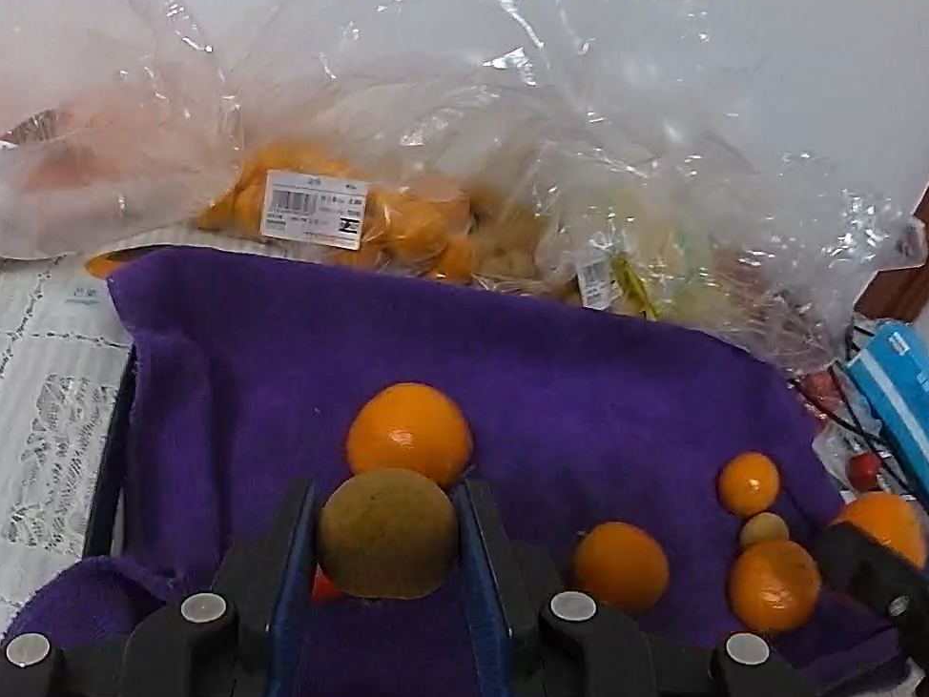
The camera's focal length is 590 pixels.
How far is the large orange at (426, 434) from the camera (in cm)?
20.2
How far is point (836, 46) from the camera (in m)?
0.34
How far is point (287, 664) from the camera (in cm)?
7.6
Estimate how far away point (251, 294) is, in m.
0.24
